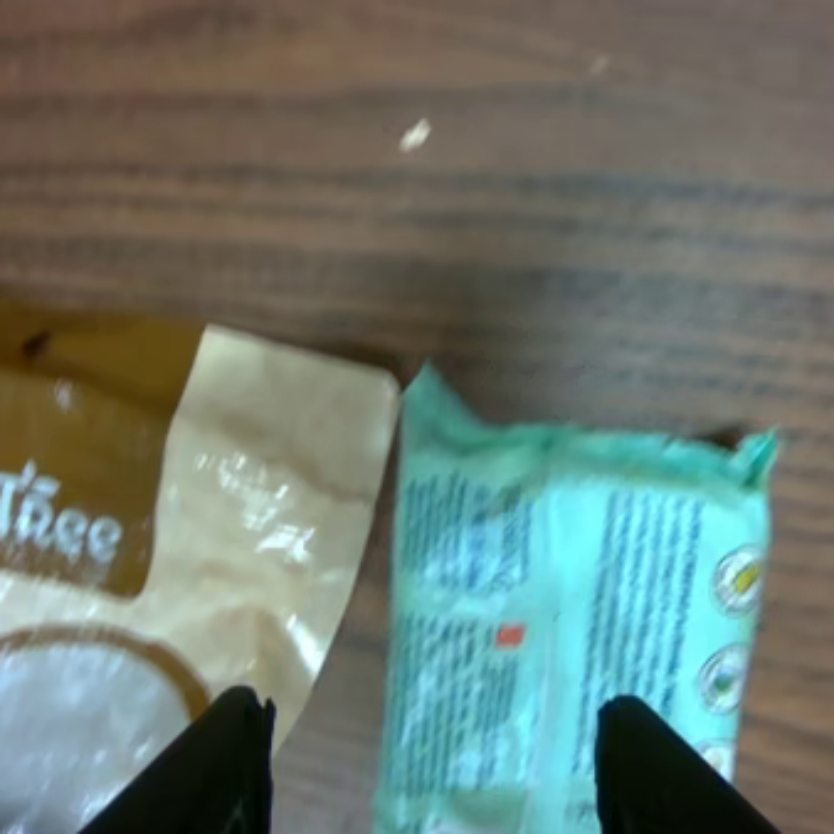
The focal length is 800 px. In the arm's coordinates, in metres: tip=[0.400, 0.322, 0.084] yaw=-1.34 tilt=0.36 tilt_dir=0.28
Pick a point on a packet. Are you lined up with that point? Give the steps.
Packet: pixel (578, 534)
Going straight down, the gripper lands at: (460, 593)
Gap right in the image ≈ 0.023 m
Gap up in the image ≈ 0.013 m
Image right, in the arm's axes = (cos(yaw), sin(yaw)) = (cos(-1.34), sin(-1.34)) = (0.229, -0.973)
Image up, in the arm's axes = (-sin(yaw), cos(yaw)) = (0.973, 0.229)
Move = gap right * image right + gap up * image up = 0.023 * (0.229, -0.973) + 0.013 * (0.973, 0.229) = (0.018, -0.019) m
New position = tip + move = (0.400, 0.322) + (0.018, -0.019) = (0.418, 0.303) m
Distance to move = sqrt(0.018^2 + (-0.019)^2) = 0.026 m
Lined up (within 0.02 m)? 0.026 >= 0.02, so no
